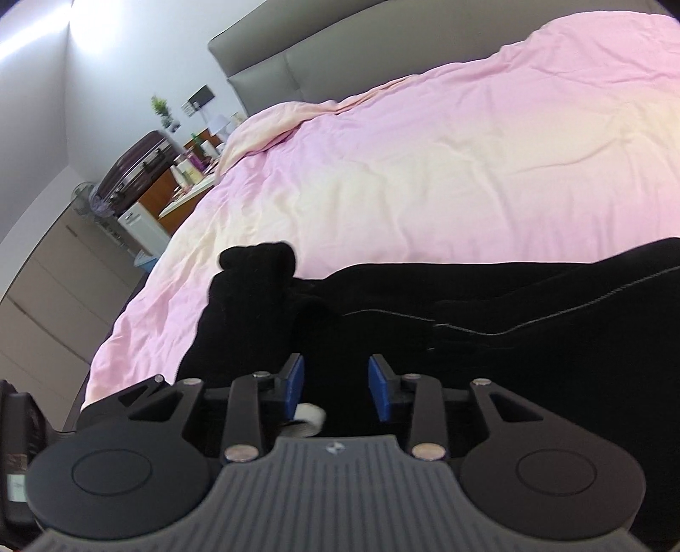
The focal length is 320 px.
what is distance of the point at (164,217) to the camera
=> ~1.526 m
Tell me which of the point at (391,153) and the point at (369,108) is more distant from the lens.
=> the point at (369,108)
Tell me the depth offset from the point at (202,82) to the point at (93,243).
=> ~1.019 m
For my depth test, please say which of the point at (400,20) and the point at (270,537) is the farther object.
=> the point at (400,20)
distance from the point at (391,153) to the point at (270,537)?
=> ~0.528 m
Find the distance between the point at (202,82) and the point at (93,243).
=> ~2.054 m
